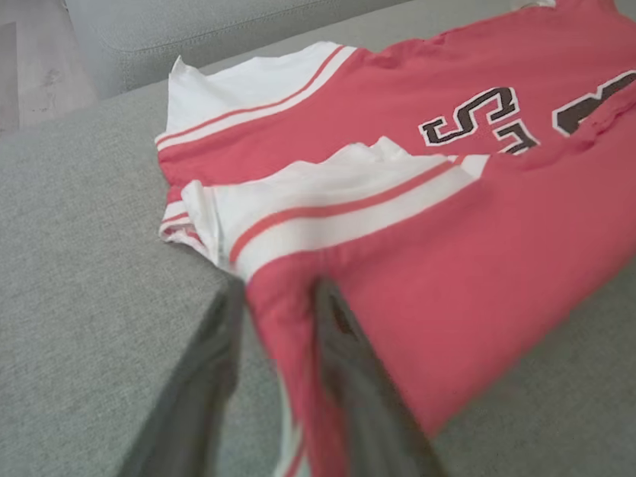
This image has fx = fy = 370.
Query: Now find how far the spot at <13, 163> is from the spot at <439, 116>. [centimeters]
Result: 28.8 cm or so.
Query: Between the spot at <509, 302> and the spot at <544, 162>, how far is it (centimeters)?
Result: roughly 10.0 cm
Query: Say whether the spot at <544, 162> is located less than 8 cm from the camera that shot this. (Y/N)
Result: N.
